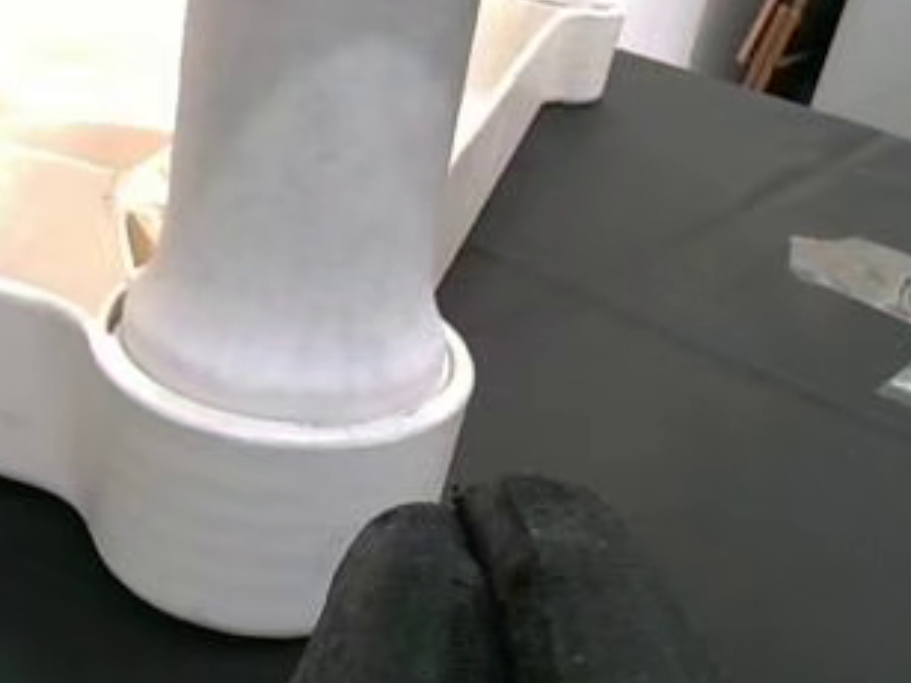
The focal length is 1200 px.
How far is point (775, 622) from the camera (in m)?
0.229
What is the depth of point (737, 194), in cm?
45.8
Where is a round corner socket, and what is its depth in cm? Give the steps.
Pixel: (227, 515)
Edges: (84, 482), (443, 482)
Size in the image = 443 - 84 = 359 px
Real size: about 5.9 cm
Distance from the camera = focal length * real size / size in the image = 1200 * 5.9 / 359 = 19.7 cm
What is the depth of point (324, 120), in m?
0.159
